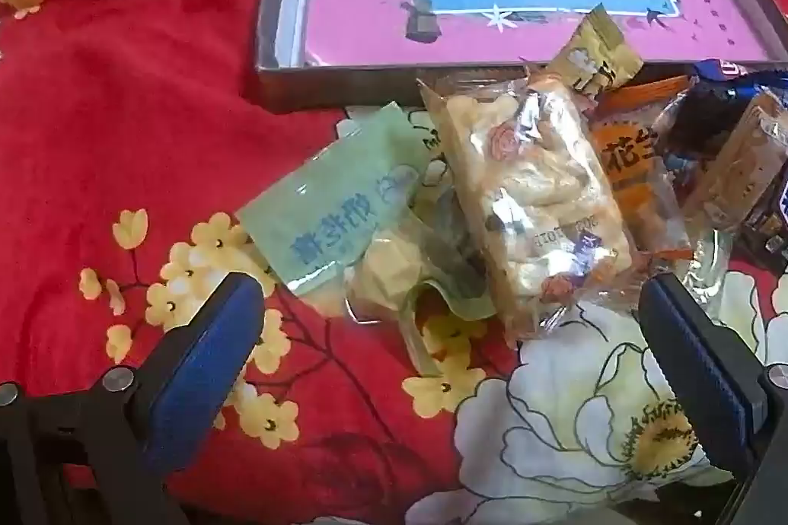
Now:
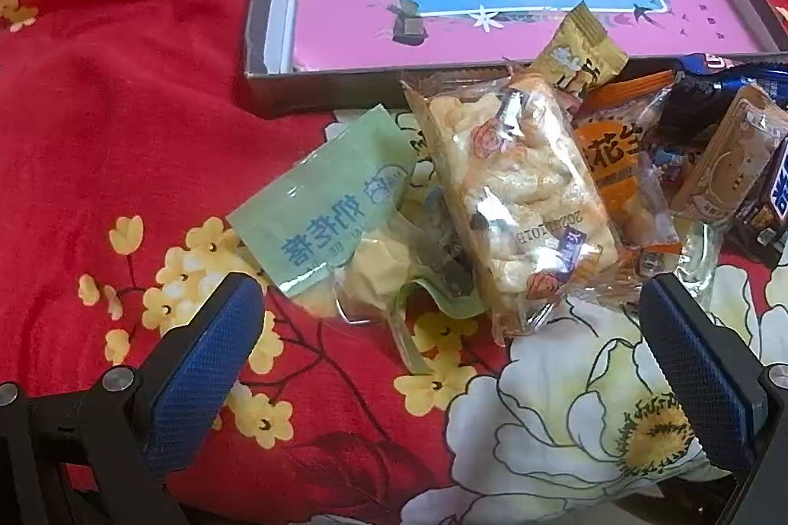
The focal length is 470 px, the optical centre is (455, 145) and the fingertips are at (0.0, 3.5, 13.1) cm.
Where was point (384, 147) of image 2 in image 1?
[396, 145]
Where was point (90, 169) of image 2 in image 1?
[94, 162]
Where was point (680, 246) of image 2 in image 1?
[691, 252]
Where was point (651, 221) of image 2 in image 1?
[662, 226]
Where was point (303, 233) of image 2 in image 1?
[313, 231]
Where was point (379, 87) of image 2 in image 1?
[392, 84]
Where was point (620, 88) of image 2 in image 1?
[635, 92]
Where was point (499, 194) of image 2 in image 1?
[515, 196]
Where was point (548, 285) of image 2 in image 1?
[563, 289]
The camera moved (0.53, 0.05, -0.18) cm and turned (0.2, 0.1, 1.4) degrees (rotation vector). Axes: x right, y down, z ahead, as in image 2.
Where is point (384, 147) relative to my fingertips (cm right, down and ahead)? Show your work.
Match in image 1: (396, 145)
Lens distortion: too large to triangulate
Estimated depth ≈ 19.3 cm
Right of the camera = (x - centre x) * depth / focal length = (384 - 455) * 19.3 / 470 = -2.9 cm
Down from the camera = (y - centre y) * depth / focal length = (147 - 145) * 19.3 / 470 = 0.1 cm
Offset = (right, down, depth) - fingertips = (-2.9, 0.1, 19.3) - (0.0, 3.5, 13.1) = (-2.9, -3.4, 6.2) cm
Between the fingers? no
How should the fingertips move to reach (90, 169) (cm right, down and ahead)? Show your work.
Match in image 1: (94, 162)
Lens distortion: too large to triangulate
Estimated depth ≈ 18.0 cm
Right of the camera ≈ -18.0 cm
Down from the camera ≈ 1.2 cm
Offset = (right, down, depth) - fingertips = (-18.0, 1.2, 18.0) - (0.0, 3.5, 13.1) = (-18.0, -2.3, 4.9) cm
Between the fingers? no
